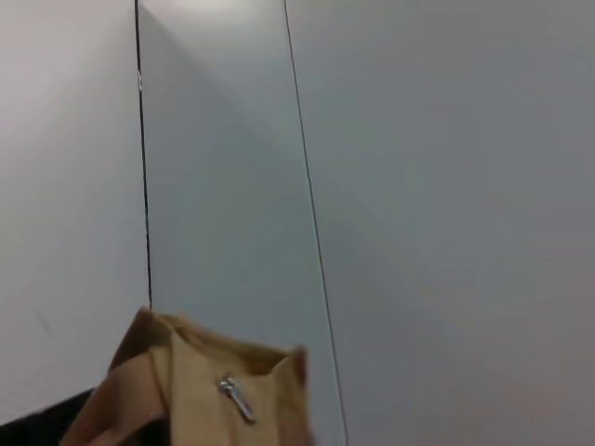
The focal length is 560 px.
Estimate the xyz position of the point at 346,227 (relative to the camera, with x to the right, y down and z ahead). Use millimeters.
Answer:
(49, 3, 653)

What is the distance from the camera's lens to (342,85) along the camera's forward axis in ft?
2.281

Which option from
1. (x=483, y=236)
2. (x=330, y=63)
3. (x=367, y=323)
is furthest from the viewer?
(x=330, y=63)

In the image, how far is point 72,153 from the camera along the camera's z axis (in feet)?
3.068

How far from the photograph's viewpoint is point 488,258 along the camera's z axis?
0.515 m

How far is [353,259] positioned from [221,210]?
28.1 cm

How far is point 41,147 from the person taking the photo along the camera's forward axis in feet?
2.953

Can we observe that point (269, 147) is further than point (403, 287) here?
Yes

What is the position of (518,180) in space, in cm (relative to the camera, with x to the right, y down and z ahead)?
(19.1, -3.9, 50.6)

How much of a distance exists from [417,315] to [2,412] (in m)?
0.582

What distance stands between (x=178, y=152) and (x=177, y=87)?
0.124 metres

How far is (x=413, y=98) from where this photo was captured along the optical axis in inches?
24.03

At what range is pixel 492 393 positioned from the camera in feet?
1.616

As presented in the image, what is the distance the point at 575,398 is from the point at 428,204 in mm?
221

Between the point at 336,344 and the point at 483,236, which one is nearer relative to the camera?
the point at 483,236

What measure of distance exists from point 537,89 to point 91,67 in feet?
2.574

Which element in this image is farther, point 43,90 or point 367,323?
point 43,90

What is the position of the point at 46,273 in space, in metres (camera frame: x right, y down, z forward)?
(-0.387, 0.074, 0.856)

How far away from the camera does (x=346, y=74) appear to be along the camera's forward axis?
2.277 feet

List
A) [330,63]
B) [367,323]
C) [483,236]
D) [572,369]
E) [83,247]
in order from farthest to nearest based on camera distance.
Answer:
1. [83,247]
2. [330,63]
3. [367,323]
4. [483,236]
5. [572,369]

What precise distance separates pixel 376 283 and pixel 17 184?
0.582 m

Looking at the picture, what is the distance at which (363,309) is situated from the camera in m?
0.615

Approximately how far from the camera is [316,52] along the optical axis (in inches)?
29.24
